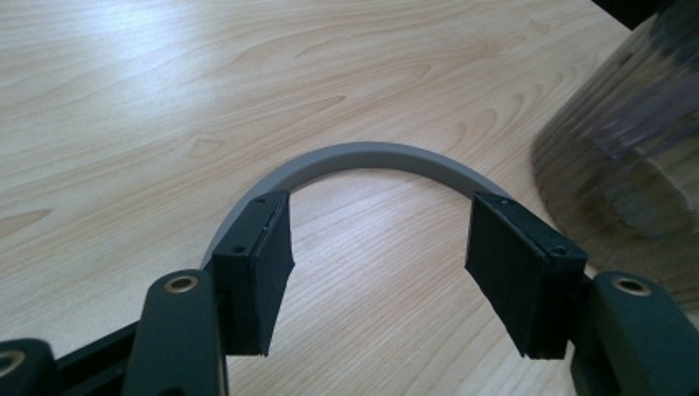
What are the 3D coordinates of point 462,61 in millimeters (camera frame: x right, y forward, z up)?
(102, 322, 123)

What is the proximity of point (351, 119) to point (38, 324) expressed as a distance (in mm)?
188

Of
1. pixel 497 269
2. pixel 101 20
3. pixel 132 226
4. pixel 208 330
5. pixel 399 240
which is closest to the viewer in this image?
pixel 208 330

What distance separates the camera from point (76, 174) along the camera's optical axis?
167 millimetres

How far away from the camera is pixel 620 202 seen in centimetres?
20.4

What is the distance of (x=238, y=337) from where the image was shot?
0.240 feet

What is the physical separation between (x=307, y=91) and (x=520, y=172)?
0.537 ft

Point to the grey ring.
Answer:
(371,157)

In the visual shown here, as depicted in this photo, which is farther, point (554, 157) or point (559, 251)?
point (554, 157)

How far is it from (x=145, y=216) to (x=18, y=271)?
4.8 cm

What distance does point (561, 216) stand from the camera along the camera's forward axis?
23.8 cm

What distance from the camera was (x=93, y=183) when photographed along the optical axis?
0.17m

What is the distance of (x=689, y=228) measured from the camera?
0.18 m

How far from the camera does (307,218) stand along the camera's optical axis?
0.623ft

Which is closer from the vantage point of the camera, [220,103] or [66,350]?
[66,350]

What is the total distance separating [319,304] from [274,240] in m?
0.09

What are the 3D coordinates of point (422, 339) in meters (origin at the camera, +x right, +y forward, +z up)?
(0.036, 0.173, -0.068)

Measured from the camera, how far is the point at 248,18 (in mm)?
265
